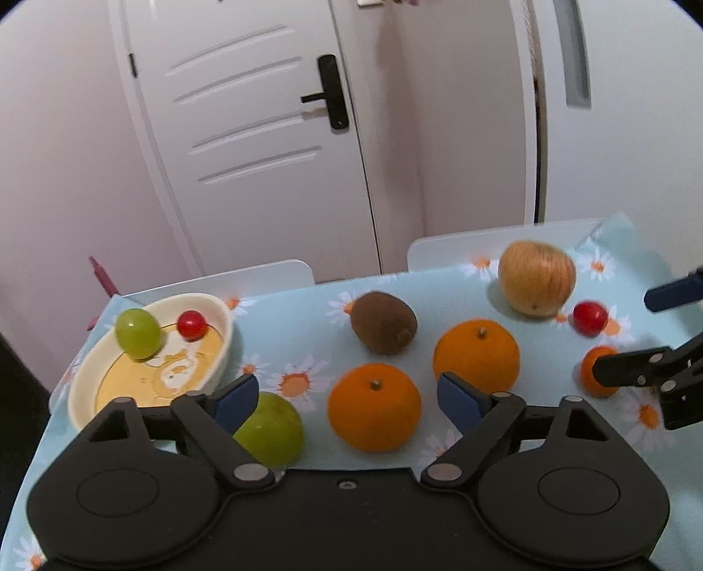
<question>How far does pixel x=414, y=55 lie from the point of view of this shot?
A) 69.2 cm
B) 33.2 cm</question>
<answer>A</answer>
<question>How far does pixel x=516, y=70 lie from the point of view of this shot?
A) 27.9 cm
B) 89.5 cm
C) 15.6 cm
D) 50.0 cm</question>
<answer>A</answer>
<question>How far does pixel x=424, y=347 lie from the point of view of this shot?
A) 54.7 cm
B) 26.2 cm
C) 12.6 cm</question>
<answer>B</answer>
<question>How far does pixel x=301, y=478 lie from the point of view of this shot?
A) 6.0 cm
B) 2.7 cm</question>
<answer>A</answer>
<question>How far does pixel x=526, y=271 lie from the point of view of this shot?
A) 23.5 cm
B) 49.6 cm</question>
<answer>A</answer>
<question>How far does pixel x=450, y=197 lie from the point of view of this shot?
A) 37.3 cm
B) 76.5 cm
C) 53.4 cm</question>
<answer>B</answer>
